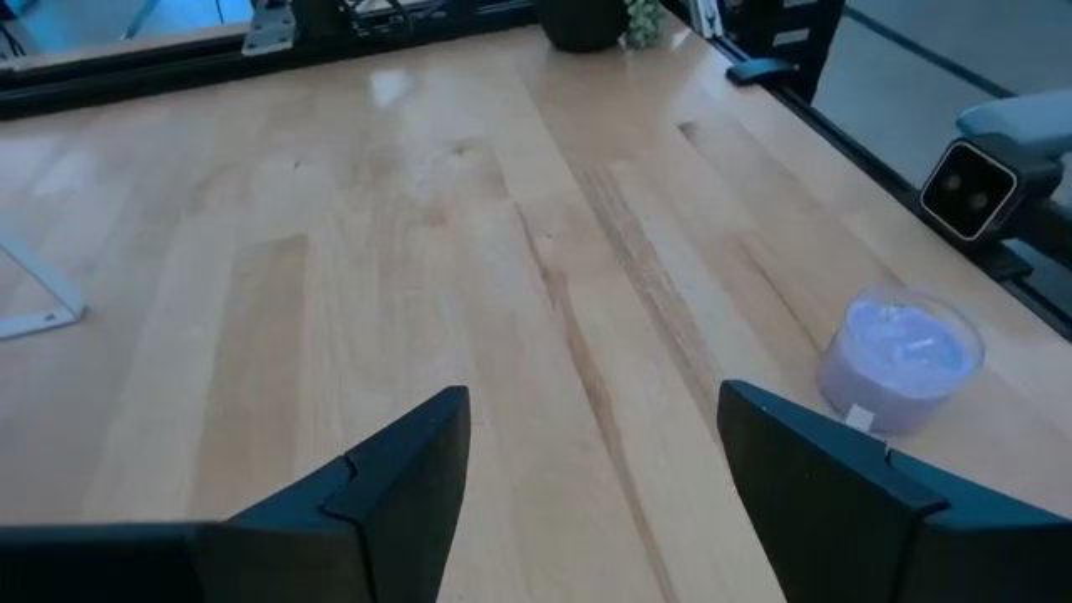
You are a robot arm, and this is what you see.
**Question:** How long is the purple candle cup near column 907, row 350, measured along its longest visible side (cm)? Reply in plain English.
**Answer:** In real life, the purple candle cup near column 907, row 350 is about 7.0 cm long.

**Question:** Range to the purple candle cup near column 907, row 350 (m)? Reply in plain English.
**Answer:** The distance from the camera to the purple candle cup near column 907, row 350 is 0.222 m.

